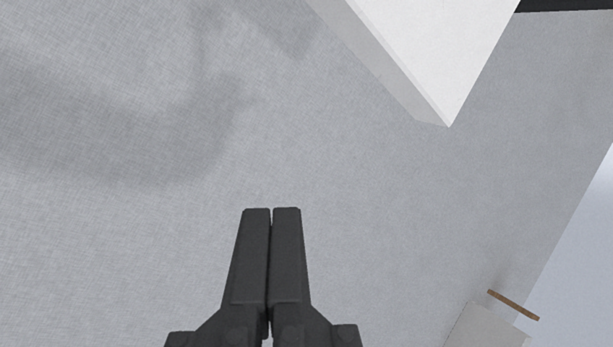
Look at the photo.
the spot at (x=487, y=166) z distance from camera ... 194cm
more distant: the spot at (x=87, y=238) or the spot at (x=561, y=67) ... The spot at (x=561, y=67)
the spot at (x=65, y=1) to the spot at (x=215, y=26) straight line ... 30cm
